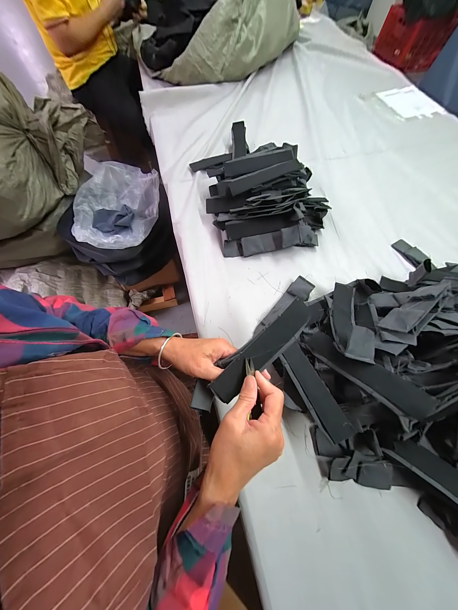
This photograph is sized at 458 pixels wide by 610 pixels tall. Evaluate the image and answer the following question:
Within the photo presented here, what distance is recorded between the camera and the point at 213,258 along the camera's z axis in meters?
0.505

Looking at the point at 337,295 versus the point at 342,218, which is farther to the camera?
the point at 342,218

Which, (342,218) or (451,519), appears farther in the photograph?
(342,218)

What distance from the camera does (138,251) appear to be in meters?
0.835

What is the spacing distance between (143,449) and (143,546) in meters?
0.069

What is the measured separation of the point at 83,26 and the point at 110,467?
1.504 meters

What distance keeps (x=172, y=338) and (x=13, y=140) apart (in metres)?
1.082

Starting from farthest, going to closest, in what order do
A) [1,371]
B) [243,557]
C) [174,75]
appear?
[174,75], [243,557], [1,371]

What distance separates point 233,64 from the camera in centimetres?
78.2

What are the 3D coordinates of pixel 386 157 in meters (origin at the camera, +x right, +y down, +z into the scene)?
(0.559, -0.525, 0.700)

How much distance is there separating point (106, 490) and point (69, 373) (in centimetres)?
10.2

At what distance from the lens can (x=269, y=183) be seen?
480mm

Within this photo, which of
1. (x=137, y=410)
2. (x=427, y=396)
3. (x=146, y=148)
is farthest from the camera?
(x=146, y=148)

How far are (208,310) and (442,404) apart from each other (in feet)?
1.319

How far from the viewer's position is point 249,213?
0.477 metres

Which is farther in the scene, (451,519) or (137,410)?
(451,519)

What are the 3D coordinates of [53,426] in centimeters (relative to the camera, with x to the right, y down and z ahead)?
(-13.3, 9.2, 14.9)

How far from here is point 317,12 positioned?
1188 mm

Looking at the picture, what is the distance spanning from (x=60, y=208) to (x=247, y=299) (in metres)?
1.050

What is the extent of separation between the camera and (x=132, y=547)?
16.0cm

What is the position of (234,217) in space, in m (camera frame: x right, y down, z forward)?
(0.014, -0.217, 0.491)

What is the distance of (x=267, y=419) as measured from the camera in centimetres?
21.4

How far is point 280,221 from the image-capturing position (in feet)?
1.576
